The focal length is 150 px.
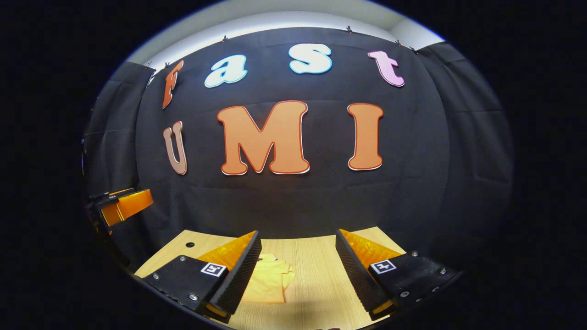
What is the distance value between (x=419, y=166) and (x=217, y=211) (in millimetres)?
994

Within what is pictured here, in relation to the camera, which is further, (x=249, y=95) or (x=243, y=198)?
(x=243, y=198)

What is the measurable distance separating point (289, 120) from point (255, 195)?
1.159 feet

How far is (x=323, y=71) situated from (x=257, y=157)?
468 mm

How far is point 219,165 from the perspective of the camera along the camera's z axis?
54.0cm

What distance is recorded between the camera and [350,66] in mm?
445

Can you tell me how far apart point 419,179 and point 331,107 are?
0.584 meters

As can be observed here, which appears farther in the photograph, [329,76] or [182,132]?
[182,132]

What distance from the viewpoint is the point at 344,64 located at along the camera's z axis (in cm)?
44.4

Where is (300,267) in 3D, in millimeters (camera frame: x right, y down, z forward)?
(23, 401, 418)

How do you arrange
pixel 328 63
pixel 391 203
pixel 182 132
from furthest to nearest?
pixel 391 203, pixel 182 132, pixel 328 63

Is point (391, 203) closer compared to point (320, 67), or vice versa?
point (320, 67)

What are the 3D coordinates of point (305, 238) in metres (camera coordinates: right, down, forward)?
(0.052, 0.374, 0.631)

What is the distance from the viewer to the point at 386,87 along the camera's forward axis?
1.510 feet

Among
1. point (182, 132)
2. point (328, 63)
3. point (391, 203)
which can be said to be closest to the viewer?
point (328, 63)

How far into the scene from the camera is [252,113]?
1.621 feet

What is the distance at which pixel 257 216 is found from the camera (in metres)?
0.592

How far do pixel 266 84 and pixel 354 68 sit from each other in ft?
1.250

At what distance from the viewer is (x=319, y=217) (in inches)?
23.34

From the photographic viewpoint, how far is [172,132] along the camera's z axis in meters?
0.534

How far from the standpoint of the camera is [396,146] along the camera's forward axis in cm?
51.8

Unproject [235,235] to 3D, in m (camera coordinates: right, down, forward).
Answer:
(-0.294, 0.376, 0.624)

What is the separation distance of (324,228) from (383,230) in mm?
343
